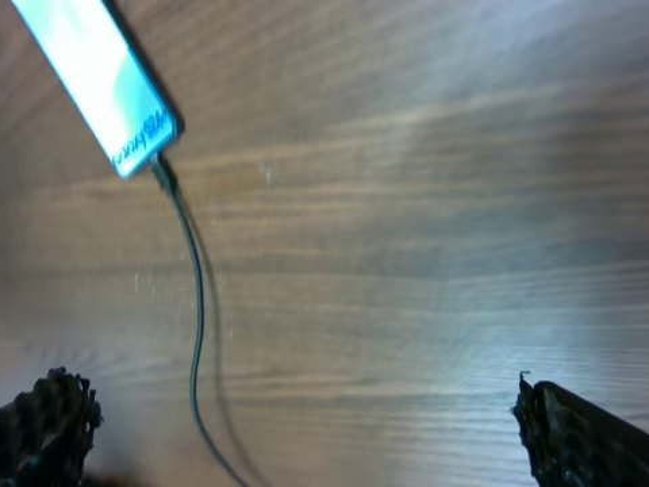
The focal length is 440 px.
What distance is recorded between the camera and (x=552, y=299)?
22.0 cm

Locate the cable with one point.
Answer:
(200, 310)

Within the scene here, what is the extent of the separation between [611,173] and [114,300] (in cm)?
37.8

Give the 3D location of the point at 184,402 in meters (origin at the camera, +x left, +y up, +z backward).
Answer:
(0.129, -0.146, -0.400)

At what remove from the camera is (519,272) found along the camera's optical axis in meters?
0.22

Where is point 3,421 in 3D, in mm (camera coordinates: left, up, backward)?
(52, -29, -69)

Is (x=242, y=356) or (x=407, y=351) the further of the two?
(x=242, y=356)

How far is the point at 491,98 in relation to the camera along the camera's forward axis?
0.650 ft

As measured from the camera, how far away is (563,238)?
0.21m

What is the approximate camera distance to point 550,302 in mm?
221

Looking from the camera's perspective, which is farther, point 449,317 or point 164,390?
point 164,390

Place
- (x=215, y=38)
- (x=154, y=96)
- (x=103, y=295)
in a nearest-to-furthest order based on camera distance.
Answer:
(x=215, y=38), (x=154, y=96), (x=103, y=295)

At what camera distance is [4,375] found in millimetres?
567

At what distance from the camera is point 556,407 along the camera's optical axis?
0.283ft

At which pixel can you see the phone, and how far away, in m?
(103,81), 0.284 m

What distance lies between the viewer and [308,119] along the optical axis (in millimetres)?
240

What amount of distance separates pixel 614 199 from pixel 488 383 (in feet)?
0.40

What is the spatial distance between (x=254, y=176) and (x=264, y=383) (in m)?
0.17

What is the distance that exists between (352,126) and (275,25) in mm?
67
